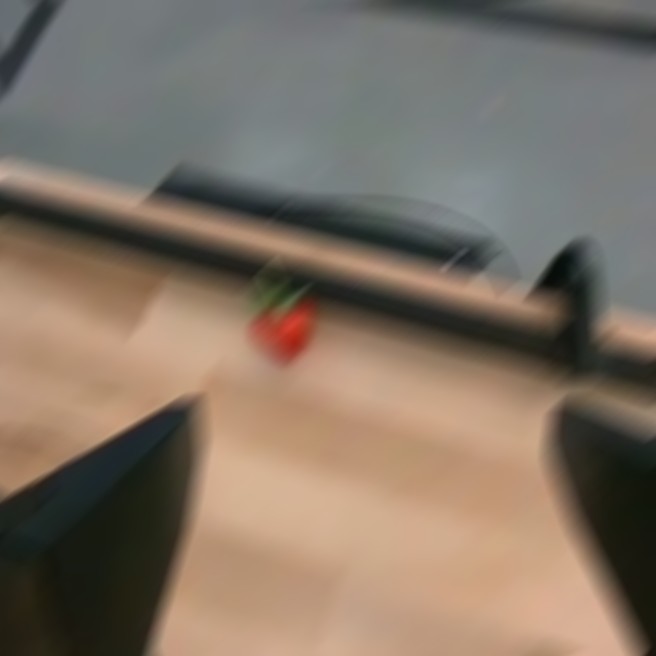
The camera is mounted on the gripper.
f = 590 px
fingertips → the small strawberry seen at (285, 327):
9.3 inches
